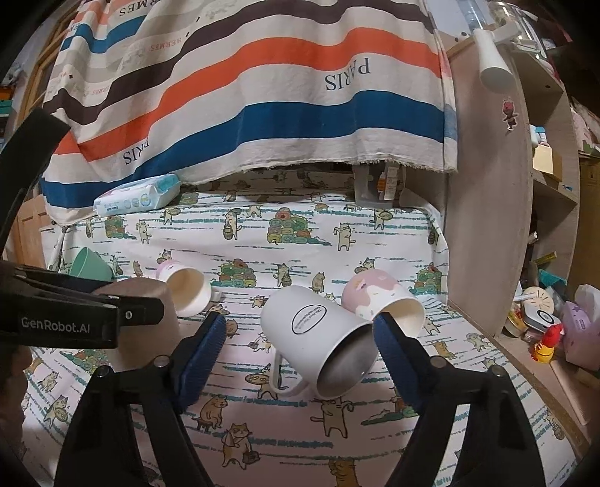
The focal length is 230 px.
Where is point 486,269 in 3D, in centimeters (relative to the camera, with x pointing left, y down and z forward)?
(-29.6, 2.7, 27.6)

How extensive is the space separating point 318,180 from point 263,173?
0.135 m

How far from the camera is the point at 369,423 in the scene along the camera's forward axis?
158 millimetres

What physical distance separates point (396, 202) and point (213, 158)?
1.218 ft

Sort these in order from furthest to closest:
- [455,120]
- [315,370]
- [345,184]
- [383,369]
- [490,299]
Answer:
[345,184], [455,120], [490,299], [383,369], [315,370]

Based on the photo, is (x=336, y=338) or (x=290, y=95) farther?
(x=290, y=95)

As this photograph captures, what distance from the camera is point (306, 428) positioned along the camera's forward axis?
0.154 m

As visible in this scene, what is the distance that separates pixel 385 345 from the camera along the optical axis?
0.318ft

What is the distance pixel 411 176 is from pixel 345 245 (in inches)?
9.66

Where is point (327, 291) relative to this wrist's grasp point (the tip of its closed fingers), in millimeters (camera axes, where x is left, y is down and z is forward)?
(-51, 38, 306)

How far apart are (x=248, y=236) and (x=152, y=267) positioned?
23.4 centimetres

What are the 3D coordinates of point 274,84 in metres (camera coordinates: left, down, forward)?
(0.043, -0.279, 0.307)

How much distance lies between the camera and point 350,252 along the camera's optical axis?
418 millimetres

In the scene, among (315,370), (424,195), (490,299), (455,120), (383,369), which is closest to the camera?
(315,370)

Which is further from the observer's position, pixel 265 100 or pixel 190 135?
pixel 190 135

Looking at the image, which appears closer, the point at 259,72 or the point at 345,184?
the point at 259,72

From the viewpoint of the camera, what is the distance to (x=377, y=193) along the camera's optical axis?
38.2cm

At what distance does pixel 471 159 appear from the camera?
288 mm

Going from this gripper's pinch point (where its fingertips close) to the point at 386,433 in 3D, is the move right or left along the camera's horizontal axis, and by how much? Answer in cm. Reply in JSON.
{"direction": "right", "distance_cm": 7.4}

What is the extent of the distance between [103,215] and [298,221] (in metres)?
0.455

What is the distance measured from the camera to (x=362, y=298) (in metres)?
0.256

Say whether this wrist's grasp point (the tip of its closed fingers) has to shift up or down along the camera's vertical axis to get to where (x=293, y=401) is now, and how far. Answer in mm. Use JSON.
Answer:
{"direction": "down", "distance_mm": 104}

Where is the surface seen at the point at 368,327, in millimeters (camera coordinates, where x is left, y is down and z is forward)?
(-64, 69, 200)

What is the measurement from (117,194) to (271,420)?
515mm

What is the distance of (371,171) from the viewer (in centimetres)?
37.0

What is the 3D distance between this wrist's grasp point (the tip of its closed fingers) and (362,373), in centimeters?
11.8

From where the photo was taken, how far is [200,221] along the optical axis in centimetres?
39.4
